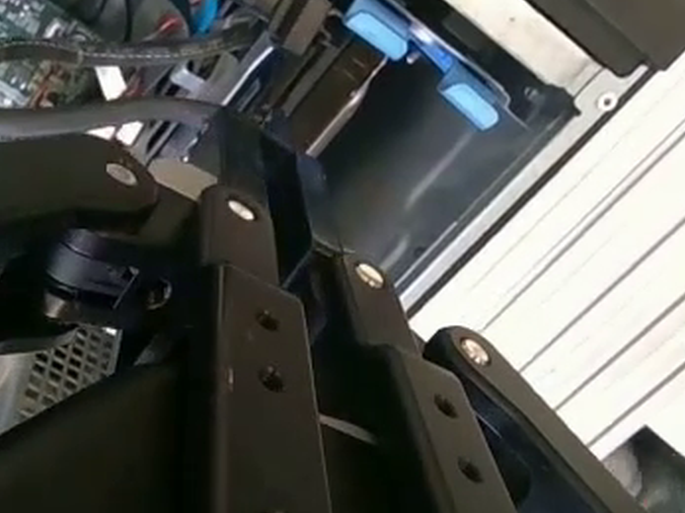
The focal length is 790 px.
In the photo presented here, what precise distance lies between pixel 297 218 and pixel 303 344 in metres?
0.050

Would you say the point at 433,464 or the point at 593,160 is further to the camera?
the point at 593,160

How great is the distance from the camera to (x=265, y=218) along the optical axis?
12.1 centimetres

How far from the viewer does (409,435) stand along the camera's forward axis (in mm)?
92

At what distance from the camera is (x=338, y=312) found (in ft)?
0.393

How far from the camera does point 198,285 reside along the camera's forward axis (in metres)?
0.096

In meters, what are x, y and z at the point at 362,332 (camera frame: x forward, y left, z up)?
(0.114, -0.003, -0.011)

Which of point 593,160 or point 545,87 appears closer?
point 545,87

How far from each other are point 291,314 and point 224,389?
2.1 centimetres

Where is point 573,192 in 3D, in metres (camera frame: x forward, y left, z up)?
(0.410, -0.114, 0.033)

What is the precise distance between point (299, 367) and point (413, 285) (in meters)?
0.133

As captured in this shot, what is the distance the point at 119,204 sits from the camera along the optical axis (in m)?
0.103

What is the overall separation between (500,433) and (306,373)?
0.127 ft

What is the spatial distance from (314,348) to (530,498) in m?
0.036

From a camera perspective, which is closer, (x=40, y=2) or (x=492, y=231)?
(x=492, y=231)

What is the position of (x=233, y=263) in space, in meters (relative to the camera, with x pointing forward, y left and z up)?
(0.105, 0.015, -0.001)

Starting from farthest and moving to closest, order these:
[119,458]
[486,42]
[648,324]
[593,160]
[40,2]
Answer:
[648,324]
[593,160]
[40,2]
[486,42]
[119,458]

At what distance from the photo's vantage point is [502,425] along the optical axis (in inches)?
4.56

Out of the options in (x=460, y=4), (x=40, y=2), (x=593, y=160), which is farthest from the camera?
(x=593, y=160)

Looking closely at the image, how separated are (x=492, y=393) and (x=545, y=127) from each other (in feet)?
0.354

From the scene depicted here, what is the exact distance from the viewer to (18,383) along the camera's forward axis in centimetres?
25.8

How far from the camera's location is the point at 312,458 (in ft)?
0.259

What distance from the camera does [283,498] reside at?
0.072 metres
